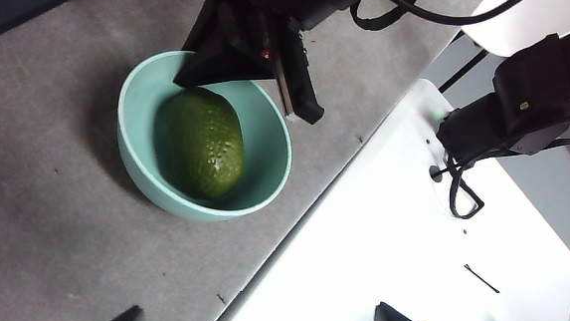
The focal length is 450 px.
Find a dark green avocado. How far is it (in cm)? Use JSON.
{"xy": [202, 143], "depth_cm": 29.4}
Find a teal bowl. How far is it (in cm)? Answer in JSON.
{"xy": [133, 157], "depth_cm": 26.7}
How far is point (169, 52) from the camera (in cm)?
28.7
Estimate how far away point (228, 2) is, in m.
0.279
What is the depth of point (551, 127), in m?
0.381
